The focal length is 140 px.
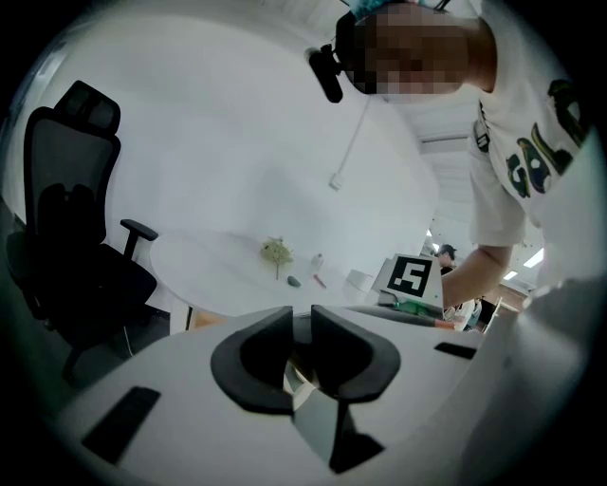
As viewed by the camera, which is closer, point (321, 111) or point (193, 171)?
point (193, 171)

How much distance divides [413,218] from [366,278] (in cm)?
133.6

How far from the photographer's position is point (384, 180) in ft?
3.708

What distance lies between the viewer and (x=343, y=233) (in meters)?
1.067

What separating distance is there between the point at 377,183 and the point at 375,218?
30.9 cm

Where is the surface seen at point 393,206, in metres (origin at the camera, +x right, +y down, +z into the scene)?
(0.906, -0.344, 1.270)

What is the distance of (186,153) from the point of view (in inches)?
20.65

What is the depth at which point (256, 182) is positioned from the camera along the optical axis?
718mm

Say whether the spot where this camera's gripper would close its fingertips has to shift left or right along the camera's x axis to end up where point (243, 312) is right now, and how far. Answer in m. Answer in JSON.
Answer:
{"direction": "left", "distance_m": 0.134}

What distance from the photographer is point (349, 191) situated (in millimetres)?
990

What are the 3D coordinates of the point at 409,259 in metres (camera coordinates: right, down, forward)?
(0.147, 0.026, 0.170)

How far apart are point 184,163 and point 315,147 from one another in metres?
0.740

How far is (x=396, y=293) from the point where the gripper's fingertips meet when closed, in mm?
123

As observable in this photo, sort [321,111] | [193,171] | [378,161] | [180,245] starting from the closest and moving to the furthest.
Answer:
1. [180,245]
2. [193,171]
3. [321,111]
4. [378,161]

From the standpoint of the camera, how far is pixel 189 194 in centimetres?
58.6

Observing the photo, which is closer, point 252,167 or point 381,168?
point 252,167

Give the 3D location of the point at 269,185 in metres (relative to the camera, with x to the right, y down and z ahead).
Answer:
(-0.180, -0.306, 0.752)

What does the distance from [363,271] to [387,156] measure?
3.616ft

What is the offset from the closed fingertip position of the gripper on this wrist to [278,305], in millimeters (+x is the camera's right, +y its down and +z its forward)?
(-71, 117, 246)

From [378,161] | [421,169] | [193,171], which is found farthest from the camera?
[421,169]

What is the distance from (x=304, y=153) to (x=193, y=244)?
29.75 inches

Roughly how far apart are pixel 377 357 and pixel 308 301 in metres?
0.424

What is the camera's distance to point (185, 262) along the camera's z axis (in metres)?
0.319

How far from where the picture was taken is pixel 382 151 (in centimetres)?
104.3

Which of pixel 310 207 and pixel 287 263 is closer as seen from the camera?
pixel 287 263

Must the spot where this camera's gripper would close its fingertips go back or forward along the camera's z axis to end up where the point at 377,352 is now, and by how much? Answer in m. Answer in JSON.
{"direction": "back", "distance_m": 0.061}

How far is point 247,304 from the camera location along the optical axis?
306mm
